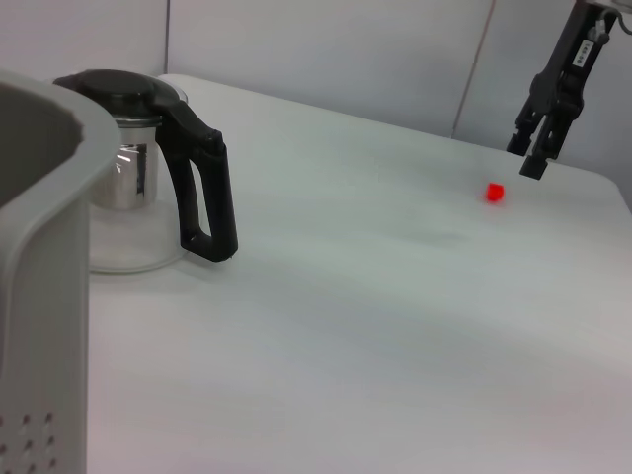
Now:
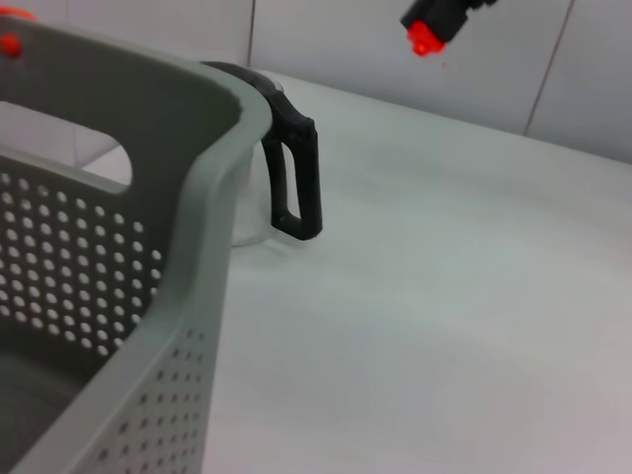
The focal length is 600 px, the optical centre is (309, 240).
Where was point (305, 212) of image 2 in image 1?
[216, 231]
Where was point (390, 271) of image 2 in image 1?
[313, 289]
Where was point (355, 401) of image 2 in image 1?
[271, 443]
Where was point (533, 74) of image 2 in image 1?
[458, 75]
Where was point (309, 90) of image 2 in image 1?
[231, 94]
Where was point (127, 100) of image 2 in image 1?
out of view
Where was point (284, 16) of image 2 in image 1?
[201, 16]
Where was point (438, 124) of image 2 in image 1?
[365, 128]
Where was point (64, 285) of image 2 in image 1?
out of view
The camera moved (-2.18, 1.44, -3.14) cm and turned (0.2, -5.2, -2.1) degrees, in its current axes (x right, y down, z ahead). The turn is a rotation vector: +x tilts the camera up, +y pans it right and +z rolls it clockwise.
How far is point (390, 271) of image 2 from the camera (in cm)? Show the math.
Same point in image 1: (313, 289)
Lens distortion: small
Corrected for the turn = (313, 289) rotated by (-0.2, 5.2, 2.1) degrees = (366, 292)
Shift in x = 366 − 390 = -24 px
Pixels from centre = 366 − 309 = 57 px
Depth = (focal length × move right − pixels from centre × move ahead) / shift = (600 × (-2.18) − 57 × (-3.14)) / (-24) = (-1308 − (-178.98)) / (-24) = -1129.02 / (-24) = 47.0 cm
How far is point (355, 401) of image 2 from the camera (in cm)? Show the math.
Same point in image 1: (271, 443)
Lens distortion: small
Corrected for the turn = (271, 443) rotated by (-0.2, 5.2, 2.1) degrees = (318, 444)
Shift in y = 444 − 401 = 43 px
Pixels from centre = 444 − 240 = 204 px
Depth = (focal length × move down − pixels from centre × move ahead) / shift = (600 × 1.44 − 204 × (-3.14)) / 43 = (864 − (-640.56)) / 43 = 1504.56 / 43 = 35.0 cm
